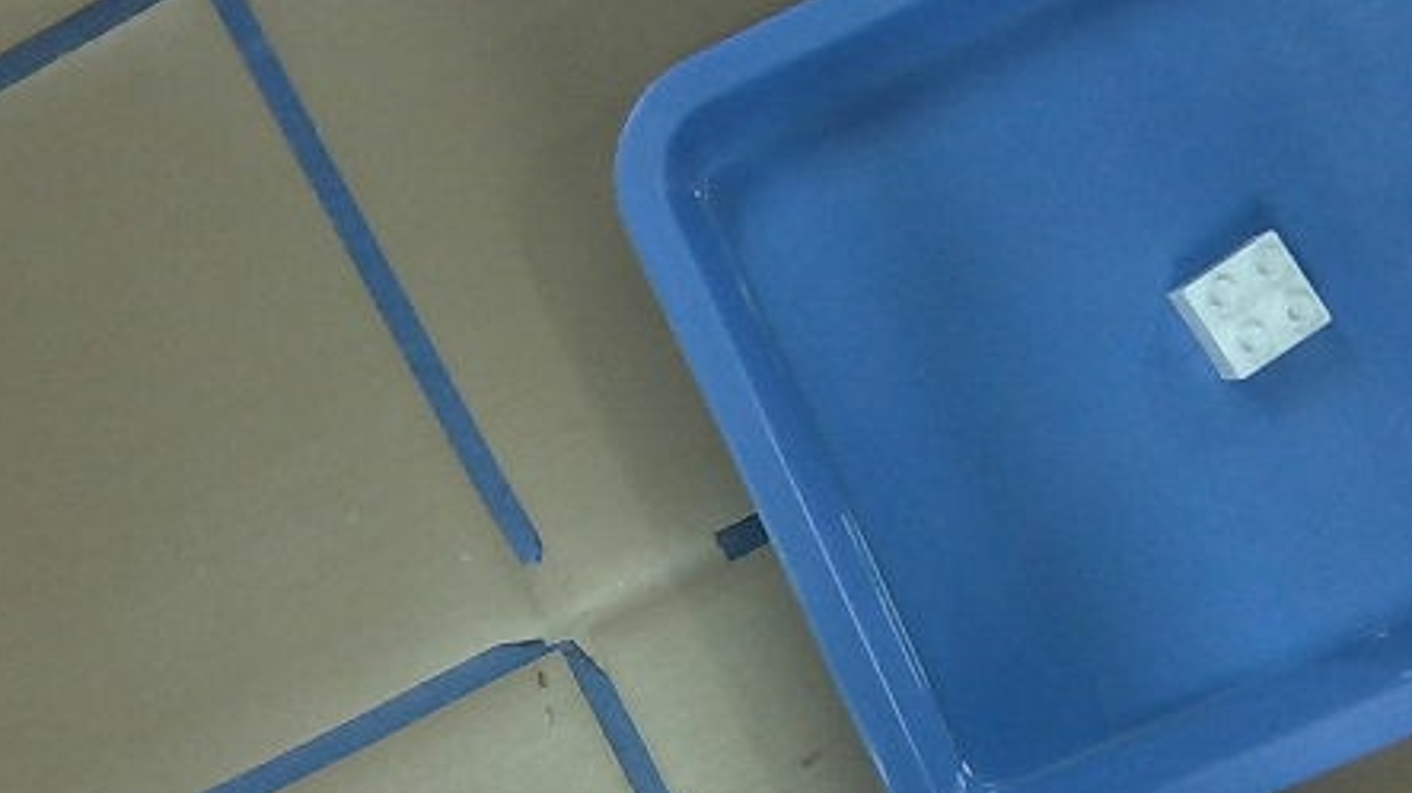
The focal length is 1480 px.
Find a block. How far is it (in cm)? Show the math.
Position in the image: (1251, 307)
Edge pixels: (1200, 341), (1301, 274)
Size in the image = sqrt((1301 - 1200)^2 + (341 - 274)^2) = 121 px
Real size: about 3.5 cm
Distance = focal length * real size / size in the image = 1480 * 3.5 / 121 = 42.8 cm
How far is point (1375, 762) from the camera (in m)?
0.467
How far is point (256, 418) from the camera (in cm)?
47.6
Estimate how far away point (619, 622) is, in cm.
47.6
